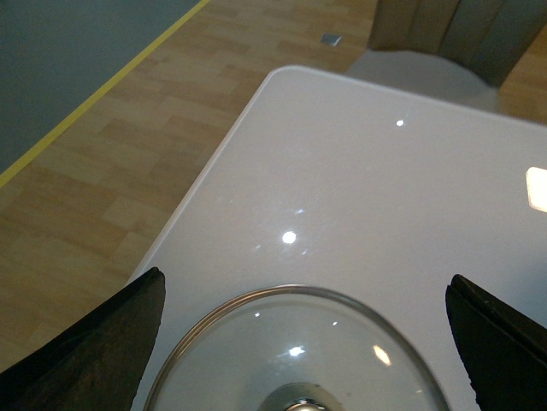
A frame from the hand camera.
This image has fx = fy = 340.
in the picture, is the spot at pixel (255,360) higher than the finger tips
No.
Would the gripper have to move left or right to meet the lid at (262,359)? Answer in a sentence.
Relative to my fingers, the lid at (262,359) is on my left.
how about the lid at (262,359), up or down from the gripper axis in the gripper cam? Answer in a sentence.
In the camera picture, the jaws need to travel toward the lid at (262,359) by going down.
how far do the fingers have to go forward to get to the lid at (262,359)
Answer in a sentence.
Looking down the gripper's axis, the fingertips are behind the lid at (262,359) by 109 mm.
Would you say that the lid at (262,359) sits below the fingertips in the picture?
Yes.
